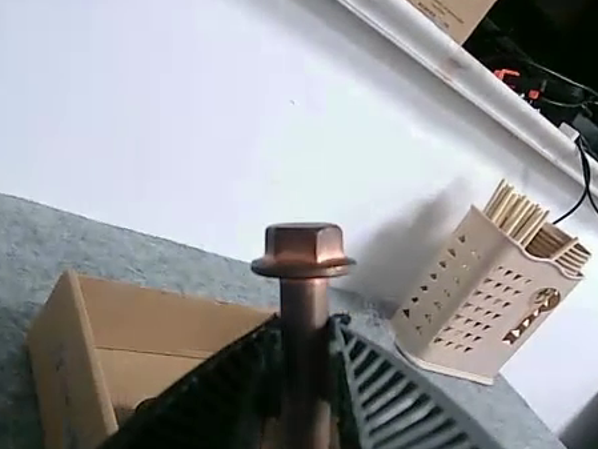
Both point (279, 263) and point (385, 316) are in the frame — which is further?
point (385, 316)

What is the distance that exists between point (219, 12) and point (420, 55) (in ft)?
0.61

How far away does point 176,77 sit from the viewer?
0.48 metres

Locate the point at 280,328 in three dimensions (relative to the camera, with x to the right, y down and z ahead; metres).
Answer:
(-0.004, 0.022, 0.124)

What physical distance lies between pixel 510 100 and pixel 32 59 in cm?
44.4

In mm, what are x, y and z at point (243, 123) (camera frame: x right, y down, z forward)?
(-48, -88, 528)

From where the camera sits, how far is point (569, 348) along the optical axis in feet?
3.01

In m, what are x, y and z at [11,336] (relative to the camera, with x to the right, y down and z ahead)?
(-0.161, 0.063, 0.344)

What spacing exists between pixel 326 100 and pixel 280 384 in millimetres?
458

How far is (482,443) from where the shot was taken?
0.09 m

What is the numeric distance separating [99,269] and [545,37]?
726 mm

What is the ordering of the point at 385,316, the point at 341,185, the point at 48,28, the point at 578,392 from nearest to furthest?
the point at 48,28, the point at 341,185, the point at 385,316, the point at 578,392

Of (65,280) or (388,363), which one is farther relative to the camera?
(65,280)

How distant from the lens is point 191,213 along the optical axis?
21.90 inches

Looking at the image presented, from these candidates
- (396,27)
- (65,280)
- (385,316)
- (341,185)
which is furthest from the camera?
(385,316)

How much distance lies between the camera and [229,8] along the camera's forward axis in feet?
1.54

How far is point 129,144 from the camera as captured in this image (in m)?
0.49

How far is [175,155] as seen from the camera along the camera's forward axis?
0.52 metres

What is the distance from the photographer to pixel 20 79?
434 mm

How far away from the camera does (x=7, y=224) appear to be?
0.44 m

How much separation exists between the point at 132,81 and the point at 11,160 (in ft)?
0.35

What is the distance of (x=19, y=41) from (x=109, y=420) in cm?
28.6
